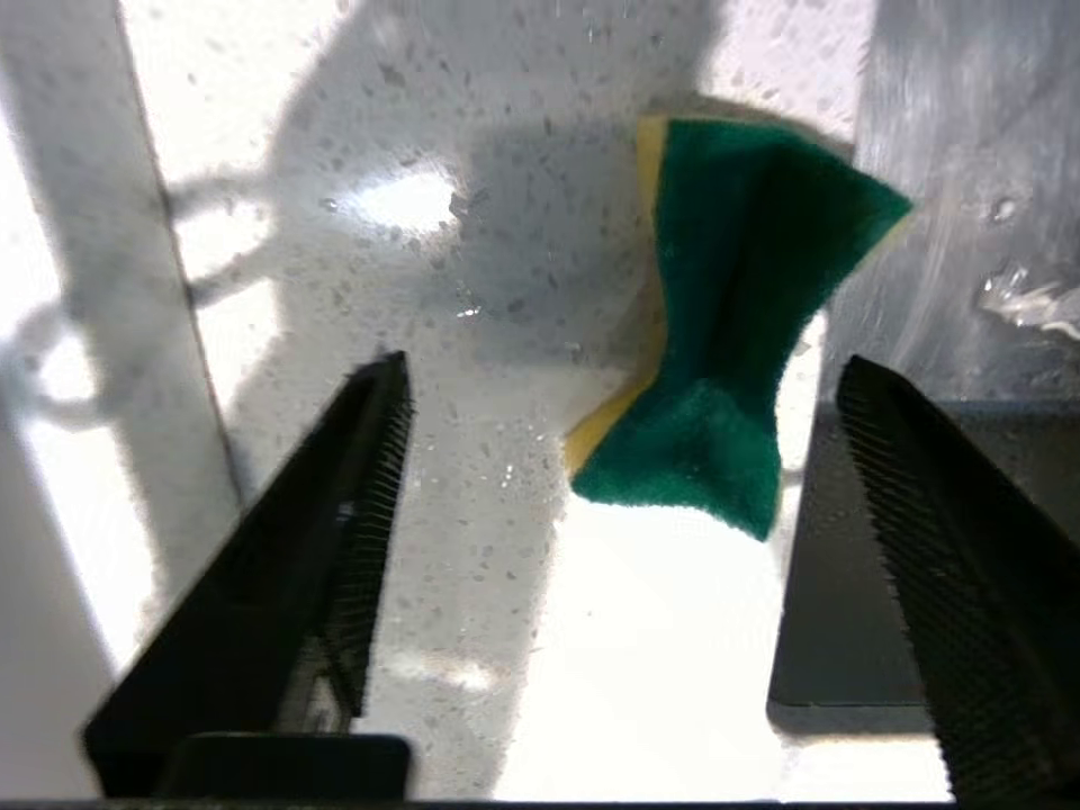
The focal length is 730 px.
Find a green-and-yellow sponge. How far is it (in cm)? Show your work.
Location: (734, 326)
Opposite edges: (683, 506), (798, 133)
Size in pixels = √((798 - 683)² + (506 - 133)²) = 390 px
True size ≈ 9.3 cm
Distance = focal length · true size / size in pixels = 730 · 9.3 / 390 = 17.4 cm
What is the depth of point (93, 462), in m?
0.150
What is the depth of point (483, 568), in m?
0.215
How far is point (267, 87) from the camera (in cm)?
15.6
